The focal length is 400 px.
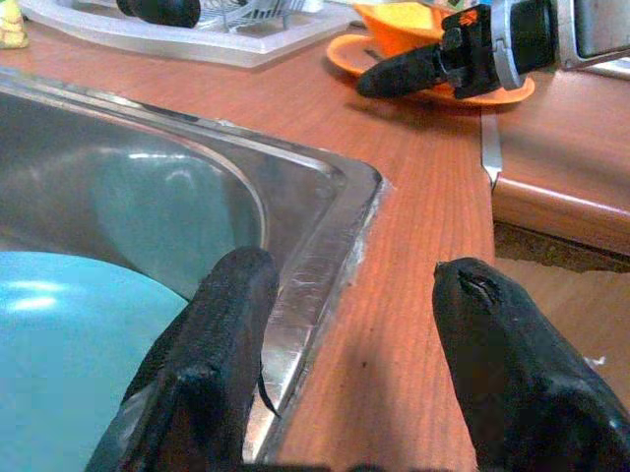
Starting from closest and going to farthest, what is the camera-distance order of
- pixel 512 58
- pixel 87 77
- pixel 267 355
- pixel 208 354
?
pixel 208 354 → pixel 267 355 → pixel 512 58 → pixel 87 77

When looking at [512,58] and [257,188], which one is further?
[512,58]

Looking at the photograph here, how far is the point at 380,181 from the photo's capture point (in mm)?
231

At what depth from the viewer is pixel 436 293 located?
0.101 m

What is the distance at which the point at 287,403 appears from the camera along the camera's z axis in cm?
11.8

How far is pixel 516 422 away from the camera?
2.54 inches

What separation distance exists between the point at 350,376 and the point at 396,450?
0.086 feet

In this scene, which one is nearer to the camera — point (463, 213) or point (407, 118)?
point (463, 213)

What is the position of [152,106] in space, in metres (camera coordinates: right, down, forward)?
(-0.113, -0.088, 0.269)

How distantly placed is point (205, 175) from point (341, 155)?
8.5cm

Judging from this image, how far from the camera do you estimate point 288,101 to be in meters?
0.330

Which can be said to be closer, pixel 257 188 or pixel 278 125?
pixel 257 188

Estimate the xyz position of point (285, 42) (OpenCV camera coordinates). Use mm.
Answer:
(-36, -218, 446)

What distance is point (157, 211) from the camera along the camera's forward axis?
0.276 m

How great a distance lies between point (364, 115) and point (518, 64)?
0.115 m

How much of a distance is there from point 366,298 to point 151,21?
1.220 feet

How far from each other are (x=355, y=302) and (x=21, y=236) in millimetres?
320

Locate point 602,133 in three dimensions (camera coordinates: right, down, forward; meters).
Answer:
(0.281, -0.101, 0.386)

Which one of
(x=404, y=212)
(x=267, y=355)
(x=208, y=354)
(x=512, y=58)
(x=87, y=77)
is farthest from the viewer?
(x=87, y=77)

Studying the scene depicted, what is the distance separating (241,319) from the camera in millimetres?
72

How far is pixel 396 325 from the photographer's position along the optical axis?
5.95 inches

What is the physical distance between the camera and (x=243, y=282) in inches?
3.23

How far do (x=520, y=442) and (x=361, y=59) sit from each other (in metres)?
0.410
